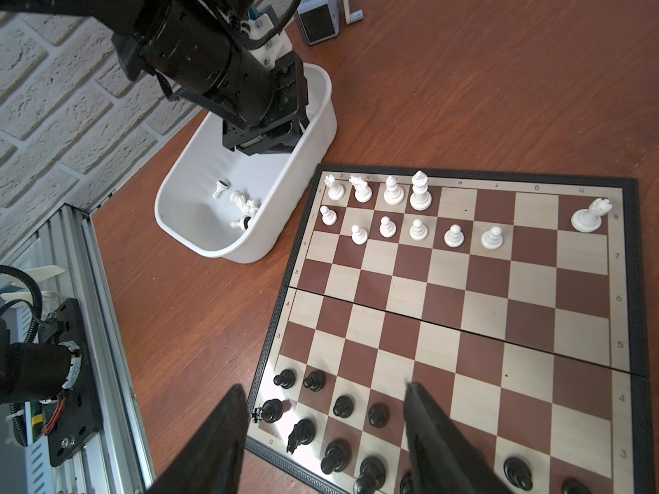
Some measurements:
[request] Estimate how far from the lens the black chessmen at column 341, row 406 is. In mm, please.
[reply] roughly 238 mm
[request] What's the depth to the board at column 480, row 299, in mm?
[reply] roughly 237 mm
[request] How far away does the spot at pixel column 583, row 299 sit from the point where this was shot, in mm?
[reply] roughly 216 mm
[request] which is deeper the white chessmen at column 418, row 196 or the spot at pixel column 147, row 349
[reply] the spot at pixel column 147, row 349
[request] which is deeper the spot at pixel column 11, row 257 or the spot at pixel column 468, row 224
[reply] the spot at pixel column 11, row 257
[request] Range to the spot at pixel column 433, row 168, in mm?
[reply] roughly 308 mm
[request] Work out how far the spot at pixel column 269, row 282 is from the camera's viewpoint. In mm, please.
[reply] roughly 327 mm
